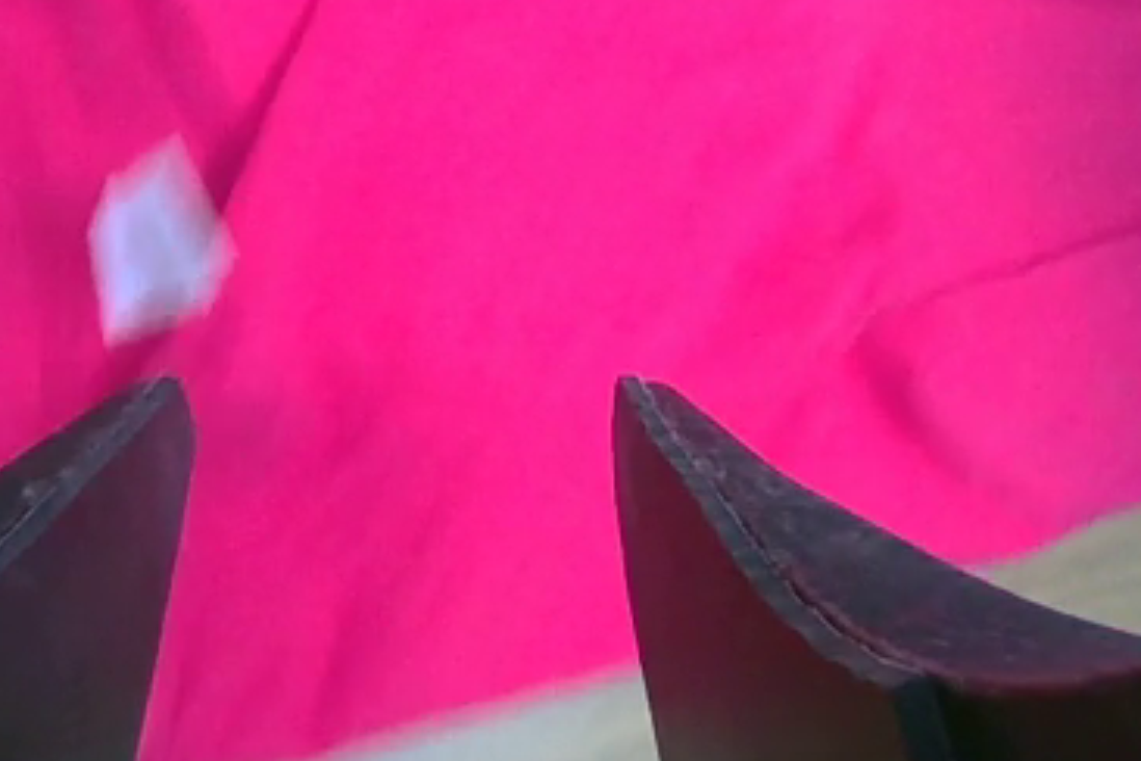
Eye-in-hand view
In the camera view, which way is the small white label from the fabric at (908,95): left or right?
left
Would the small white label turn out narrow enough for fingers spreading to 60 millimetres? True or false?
True
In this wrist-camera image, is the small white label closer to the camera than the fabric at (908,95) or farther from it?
closer
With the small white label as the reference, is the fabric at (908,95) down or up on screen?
up
